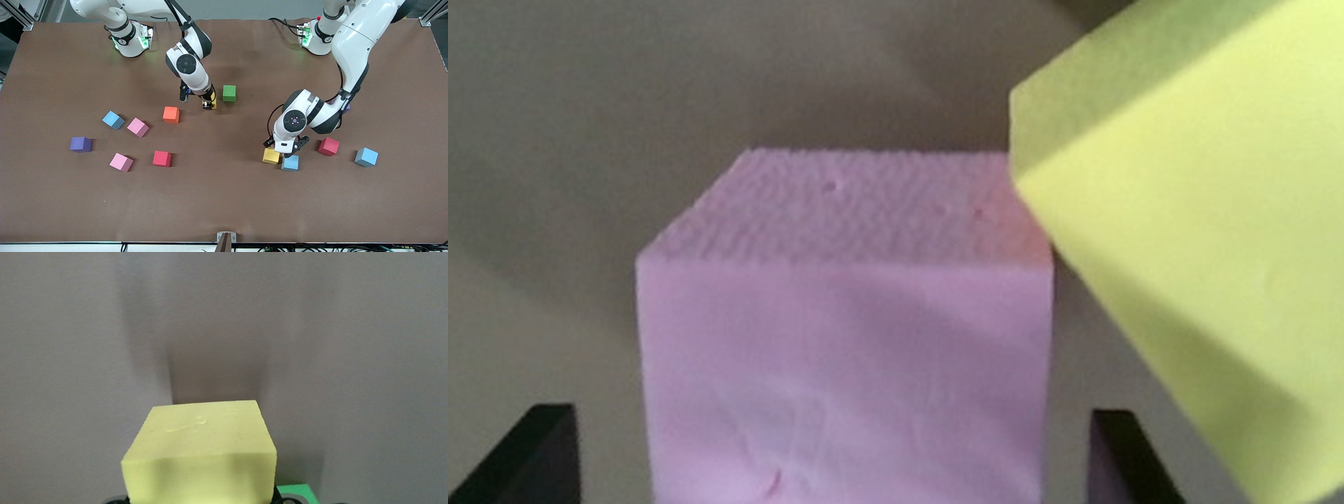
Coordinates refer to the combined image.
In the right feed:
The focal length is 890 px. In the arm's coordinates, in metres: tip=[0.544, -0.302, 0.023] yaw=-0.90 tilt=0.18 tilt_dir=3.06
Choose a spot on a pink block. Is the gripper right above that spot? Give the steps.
Pink block: at (847, 400)
Where the gripper would land: (832, 459)
Gap right in the picture ≈ 0.009 m
Gap up in the picture ≈ 0.030 m
Picture right, in the arm's axes = (cos(yaw), sin(yaw)) = (cos(-0.90), sin(-0.90)) = (0.622, -0.783)
Picture up, in the arm's axes = (-sin(yaw), cos(yaw)) = (0.783, 0.622)
Move = gap right * picture right + gap up * picture up = 0.009 * (0.622, -0.783) + 0.030 * (0.783, 0.622) = (0.029, 0.012) m
Goal = tip + move = (0.544, -0.302) + (0.029, 0.012) = (0.573, -0.290) m
Distance to move = sqrt(0.029^2 + 0.012^2) = 0.031 m
Lined up (within 0.02 m)? 0.031 >= 0.02, so no
